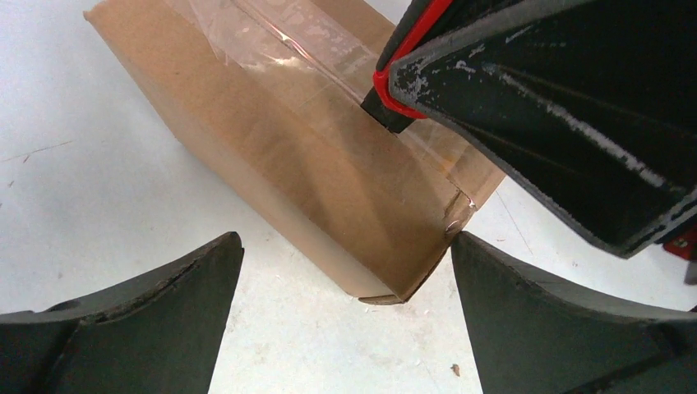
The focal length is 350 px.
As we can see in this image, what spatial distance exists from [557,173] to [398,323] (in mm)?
176

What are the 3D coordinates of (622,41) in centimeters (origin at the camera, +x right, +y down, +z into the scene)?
(5.1, -2.9, 6.5)

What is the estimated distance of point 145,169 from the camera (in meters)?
0.250

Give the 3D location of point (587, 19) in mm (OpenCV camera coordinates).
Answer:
(44, -34, 66)

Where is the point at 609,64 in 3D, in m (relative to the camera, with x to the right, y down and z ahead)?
(0.051, -0.026, 0.069)

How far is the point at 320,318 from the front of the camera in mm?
232

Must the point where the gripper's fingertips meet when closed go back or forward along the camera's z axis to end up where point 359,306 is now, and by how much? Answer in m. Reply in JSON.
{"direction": "forward", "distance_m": 0.089}

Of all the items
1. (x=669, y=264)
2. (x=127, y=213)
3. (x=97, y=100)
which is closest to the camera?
(x=127, y=213)

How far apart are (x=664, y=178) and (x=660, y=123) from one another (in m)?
0.012

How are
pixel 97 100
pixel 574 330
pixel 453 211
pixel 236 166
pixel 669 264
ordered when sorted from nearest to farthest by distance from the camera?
pixel 574 330
pixel 453 211
pixel 236 166
pixel 97 100
pixel 669 264

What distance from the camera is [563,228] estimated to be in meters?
0.285

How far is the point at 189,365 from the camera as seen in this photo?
0.101m

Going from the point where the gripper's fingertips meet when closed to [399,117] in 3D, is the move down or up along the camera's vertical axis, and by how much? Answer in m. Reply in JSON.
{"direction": "up", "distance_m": 0.048}

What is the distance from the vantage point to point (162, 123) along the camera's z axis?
0.867 feet

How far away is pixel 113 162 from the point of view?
24.8 centimetres

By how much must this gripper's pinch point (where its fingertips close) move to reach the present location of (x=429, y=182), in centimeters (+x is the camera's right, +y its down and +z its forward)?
(3.4, -2.4, -0.9)

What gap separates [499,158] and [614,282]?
254 millimetres

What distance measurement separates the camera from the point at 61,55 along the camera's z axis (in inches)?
10.71

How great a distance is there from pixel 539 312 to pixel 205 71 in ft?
0.471

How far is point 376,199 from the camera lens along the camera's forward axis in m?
0.137

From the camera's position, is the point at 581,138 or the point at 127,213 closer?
the point at 581,138

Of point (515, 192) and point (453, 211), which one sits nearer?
point (453, 211)

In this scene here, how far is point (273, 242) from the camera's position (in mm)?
245

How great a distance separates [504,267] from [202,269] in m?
0.091

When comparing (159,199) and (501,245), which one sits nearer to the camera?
(159,199)

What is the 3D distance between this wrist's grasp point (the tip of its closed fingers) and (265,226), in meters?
0.114

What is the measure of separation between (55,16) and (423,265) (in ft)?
1.151
